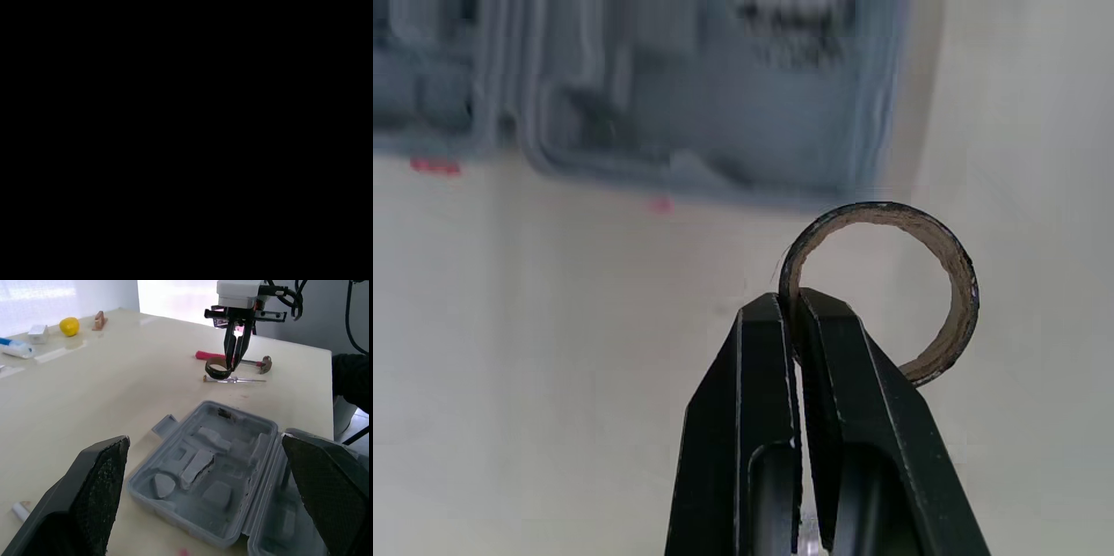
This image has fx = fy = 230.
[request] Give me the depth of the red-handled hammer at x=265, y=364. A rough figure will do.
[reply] Around 0.49m.
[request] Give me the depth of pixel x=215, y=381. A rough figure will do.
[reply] Around 0.44m.
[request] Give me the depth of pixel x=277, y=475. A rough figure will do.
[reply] Around 0.24m.
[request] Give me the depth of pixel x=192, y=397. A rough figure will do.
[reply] Around 0.39m.
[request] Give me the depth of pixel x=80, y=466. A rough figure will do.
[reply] Around 0.07m.
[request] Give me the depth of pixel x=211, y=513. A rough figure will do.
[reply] Around 0.21m.
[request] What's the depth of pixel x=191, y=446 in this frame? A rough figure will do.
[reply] Approximately 0.28m.
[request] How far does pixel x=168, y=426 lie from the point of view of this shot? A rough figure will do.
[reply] About 0.30m.
